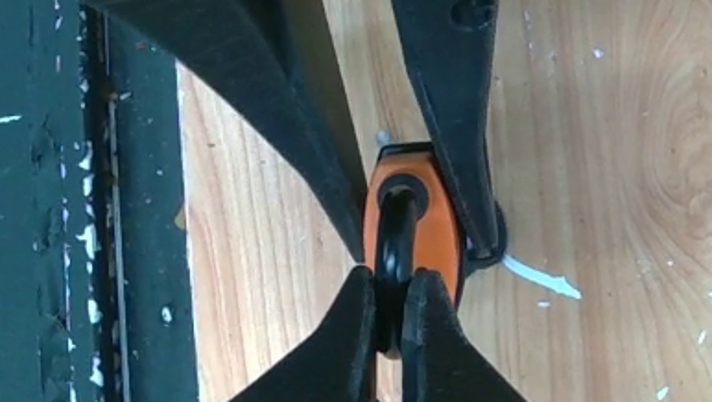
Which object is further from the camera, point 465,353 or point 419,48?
point 419,48

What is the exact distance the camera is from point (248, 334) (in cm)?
26.0

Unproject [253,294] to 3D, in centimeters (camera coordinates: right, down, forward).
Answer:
(-3.2, 3.0, 26.1)

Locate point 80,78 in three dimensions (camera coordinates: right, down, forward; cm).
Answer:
(-9.2, -4.1, 27.6)

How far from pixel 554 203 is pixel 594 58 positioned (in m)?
0.049

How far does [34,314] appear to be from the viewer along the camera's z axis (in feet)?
0.894

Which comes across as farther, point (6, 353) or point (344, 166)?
point (6, 353)

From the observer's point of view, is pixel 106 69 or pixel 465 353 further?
pixel 106 69

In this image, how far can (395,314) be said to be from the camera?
4.56 inches

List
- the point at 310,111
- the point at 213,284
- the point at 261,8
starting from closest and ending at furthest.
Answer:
the point at 261,8, the point at 310,111, the point at 213,284

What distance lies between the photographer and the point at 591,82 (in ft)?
0.817

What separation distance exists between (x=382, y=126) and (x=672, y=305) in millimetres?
108

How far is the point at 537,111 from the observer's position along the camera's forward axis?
251 millimetres

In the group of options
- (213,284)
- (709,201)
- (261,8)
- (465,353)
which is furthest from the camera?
(213,284)

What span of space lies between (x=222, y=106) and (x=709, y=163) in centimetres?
15.9

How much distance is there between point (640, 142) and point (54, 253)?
19.5 centimetres

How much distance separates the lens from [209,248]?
26.4 cm

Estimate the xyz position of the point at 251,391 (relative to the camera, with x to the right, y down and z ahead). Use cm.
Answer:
(-1.1, 2.1, 9.0)

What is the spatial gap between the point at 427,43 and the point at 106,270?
16.9cm

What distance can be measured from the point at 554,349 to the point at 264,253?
0.319 feet

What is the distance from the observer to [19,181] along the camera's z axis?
0.907ft

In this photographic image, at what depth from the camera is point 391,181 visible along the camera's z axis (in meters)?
0.167

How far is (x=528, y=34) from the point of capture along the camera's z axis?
25.3 cm
